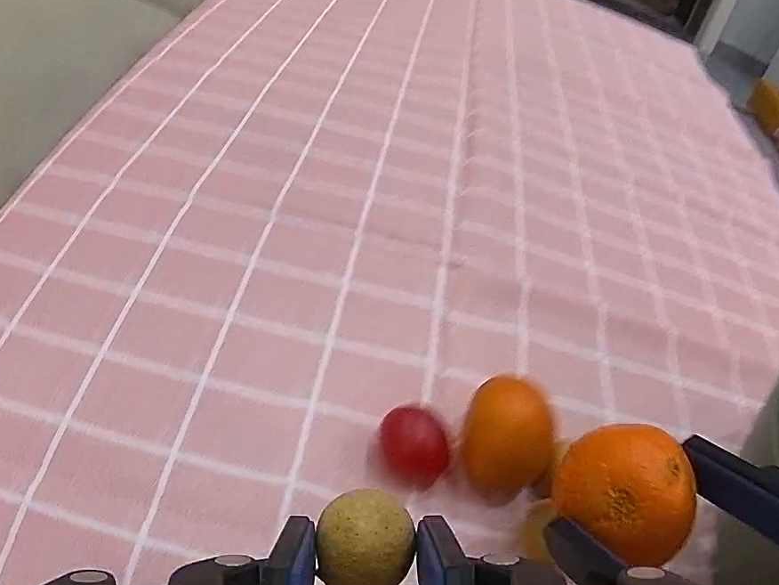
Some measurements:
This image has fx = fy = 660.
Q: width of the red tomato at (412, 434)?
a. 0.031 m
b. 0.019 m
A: a
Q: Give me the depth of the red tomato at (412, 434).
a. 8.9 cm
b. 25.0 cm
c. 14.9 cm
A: b
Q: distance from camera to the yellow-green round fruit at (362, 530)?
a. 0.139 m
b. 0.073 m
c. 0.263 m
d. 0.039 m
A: a
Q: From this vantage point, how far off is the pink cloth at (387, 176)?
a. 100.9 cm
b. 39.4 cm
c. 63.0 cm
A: b
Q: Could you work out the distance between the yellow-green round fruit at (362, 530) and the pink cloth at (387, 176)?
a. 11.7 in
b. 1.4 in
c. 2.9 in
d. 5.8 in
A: a
